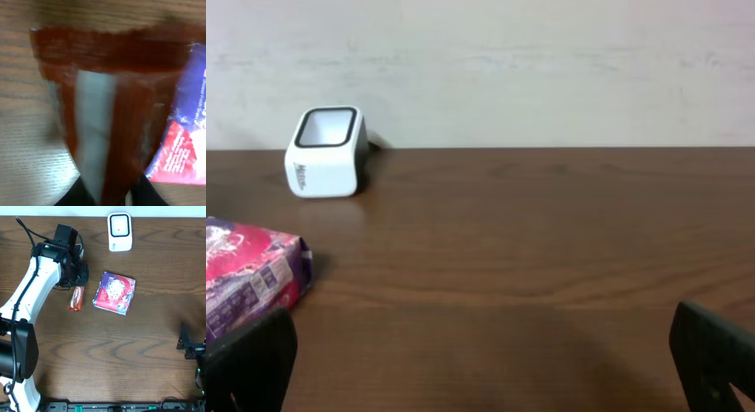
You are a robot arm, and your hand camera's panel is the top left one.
Input: Which is farther from the spot the photo was taken from, point 196,46 or point 185,14?
Output: Point 185,14
Input: Could you estimate how far point 93,54 is from the camera? Roughly is fine. Write numbers in words.
Output: Nineteen centimetres
Input: What's the depth of point 63,71 in this frame? Roughly is fine. Write numbers in words.
Output: Eighteen centimetres
Input: Which one is deeper in the image, point 23,185 or point 76,23?
Output: Point 23,185
Input: I'm checking: point 35,43 further than 30 centimetres from the camera?
Output: No
Input: What's the spatial distance between point 196,46 and point 35,43? Roughly is fine. Write numbers in words.
Output: Fourteen centimetres
